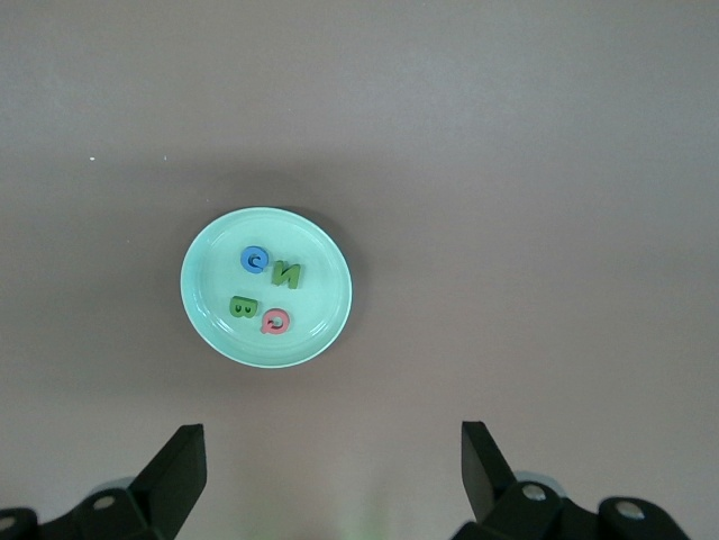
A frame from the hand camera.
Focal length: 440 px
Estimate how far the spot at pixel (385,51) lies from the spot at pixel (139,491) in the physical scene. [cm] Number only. 45.2
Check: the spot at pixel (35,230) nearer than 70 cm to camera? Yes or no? Yes
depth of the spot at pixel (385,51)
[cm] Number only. 45.1
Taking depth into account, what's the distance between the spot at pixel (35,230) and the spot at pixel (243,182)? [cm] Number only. 25.5
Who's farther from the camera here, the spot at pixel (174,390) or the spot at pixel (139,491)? spot at pixel (174,390)
